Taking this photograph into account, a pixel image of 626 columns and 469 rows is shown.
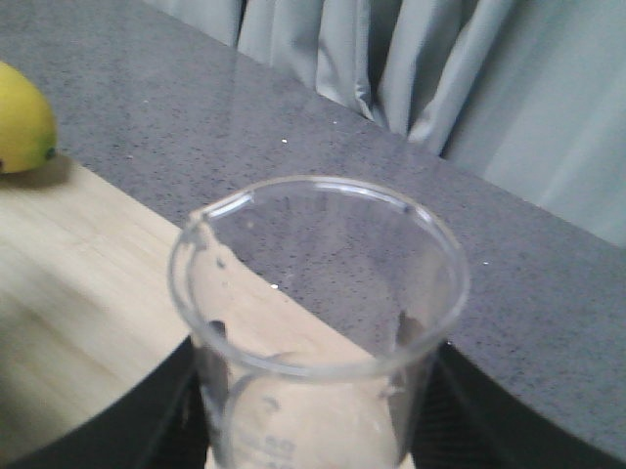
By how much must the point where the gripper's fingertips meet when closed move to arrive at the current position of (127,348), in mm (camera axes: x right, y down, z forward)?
(-89, 26, 107)

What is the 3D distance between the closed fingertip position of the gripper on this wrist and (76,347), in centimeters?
15.0

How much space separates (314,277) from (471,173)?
0.447 meters

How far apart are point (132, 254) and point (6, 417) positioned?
0.102m

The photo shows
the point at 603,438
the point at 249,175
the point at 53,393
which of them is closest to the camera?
the point at 53,393

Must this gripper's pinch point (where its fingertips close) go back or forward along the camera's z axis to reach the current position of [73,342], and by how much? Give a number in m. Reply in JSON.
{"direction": "forward", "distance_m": 0.102}

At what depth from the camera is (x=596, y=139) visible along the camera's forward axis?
0.446 m

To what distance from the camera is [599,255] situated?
452 millimetres

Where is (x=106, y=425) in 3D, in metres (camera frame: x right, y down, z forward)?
(-0.031, 0.030, 0.072)

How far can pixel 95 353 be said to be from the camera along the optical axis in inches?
8.60

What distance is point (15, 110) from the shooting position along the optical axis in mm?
263

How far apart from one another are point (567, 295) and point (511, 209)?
0.114 meters

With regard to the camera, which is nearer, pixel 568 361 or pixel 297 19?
pixel 568 361

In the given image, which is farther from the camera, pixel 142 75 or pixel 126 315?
pixel 142 75

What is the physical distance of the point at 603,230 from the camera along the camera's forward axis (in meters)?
0.482

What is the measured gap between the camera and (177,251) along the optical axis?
0.076 meters

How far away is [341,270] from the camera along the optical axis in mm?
105

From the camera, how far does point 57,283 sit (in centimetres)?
24.1

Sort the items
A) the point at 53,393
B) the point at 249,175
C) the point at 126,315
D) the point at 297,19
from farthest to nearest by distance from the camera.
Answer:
the point at 297,19 → the point at 249,175 → the point at 126,315 → the point at 53,393

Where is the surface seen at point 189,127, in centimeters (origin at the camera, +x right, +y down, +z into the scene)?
(-11.3, -8.6, 42.8)

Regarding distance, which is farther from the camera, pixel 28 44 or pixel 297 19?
pixel 297 19

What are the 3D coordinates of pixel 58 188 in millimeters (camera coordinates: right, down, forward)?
(-157, -22, 294)

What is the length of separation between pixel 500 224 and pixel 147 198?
1.019 feet

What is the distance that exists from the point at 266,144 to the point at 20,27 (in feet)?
0.932

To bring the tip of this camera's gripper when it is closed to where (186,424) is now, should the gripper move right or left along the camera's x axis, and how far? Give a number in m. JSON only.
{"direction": "left", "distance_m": 0.023}

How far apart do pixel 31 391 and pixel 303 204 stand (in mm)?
169

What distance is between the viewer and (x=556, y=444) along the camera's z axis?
0.217 feet
